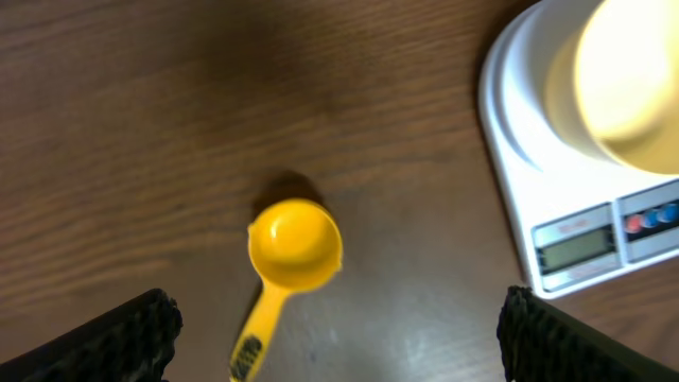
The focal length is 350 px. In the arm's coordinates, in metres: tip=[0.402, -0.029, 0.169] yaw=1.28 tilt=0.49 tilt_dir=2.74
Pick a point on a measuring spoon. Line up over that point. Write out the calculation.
Measuring spoon: at (295, 244)
Spot straight below the gripper: (327, 242)
Error right in the image ≈ -0.024 m
Error up in the image ≈ -0.002 m
Image right, in the arm's axes = (cos(yaw), sin(yaw)) = (cos(1.28), sin(1.28)) = (0.287, 0.958)
Image up, in the arm's axes = (-sin(yaw), cos(yaw)) = (-0.958, 0.287)
Move = error right × image right + error up × image up = -0.024 × (0.287, 0.958) + (-0.002) × (-0.958, 0.287) = (-0.005, -0.024) m
New position = tip + move = (0.402, -0.029) + (-0.005, -0.024) = (0.397, -0.053) m
Distance to move = √((-0.005)² + (-0.024)²) = 0.025 m
Lined up before the move (within 0.02 m)? 0.025 ≥ 0.02, so no
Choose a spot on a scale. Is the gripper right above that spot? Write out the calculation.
Scale: at (520, 213)
Spot straight below the gripper: (327, 242)
Error right in the image ≈ 0.145 m
Error up in the image ≈ 0.024 m
Image right, in the arm's axes = (cos(yaw), sin(yaw)) = (cos(1.28), sin(1.28)) = (0.287, 0.958)
Image up, in the arm's axes = (-sin(yaw), cos(yaw)) = (-0.958, 0.287)
Move = error right × image right + error up × image up = 0.145 × (0.287, 0.958) + 0.024 × (-0.958, 0.287) = (0.019, 0.146) m
New position = tip + move = (0.402, -0.029) + (0.019, 0.146) = (0.421, 0.117) m
Distance to move = √(0.019² + 0.146²) = 0.147 m
Lined up (within 0.02 m)? 0.147 ≥ 0.02, so no
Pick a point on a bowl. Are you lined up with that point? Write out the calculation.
Bowl: at (637, 85)
Spot straight below the gripper: (327, 242)
Error right in the image ≈ 0.216 m
Error up in the image ≈ 0.115 m
Image right, in the arm's axes = (cos(yaw), sin(yaw)) = (cos(1.28), sin(1.28)) = (0.287, 0.958)
Image up, in the arm's axes = (-sin(yaw), cos(yaw)) = (-0.958, 0.287)
Move = error right × image right + error up × image up = 0.216 × (0.287, 0.958) + 0.115 × (-0.958, 0.287) = (-0.048, 0.240) m
New position = tip + move = (0.402, -0.029) + (-0.048, 0.240) = (0.354, 0.211) m
Distance to move = √((-0.048)² + 0.240²) = 0.245 m
Lined up (within 0.02 m)? 0.245 ≥ 0.02, so no
